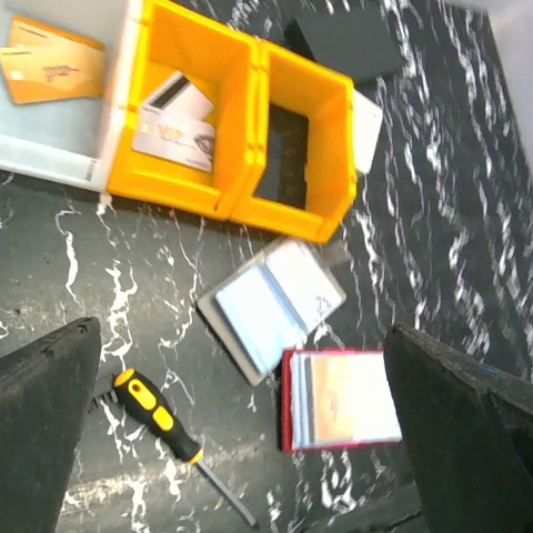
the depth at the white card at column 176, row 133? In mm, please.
Approximately 498 mm.
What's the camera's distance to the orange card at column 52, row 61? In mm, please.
Approximately 450 mm.
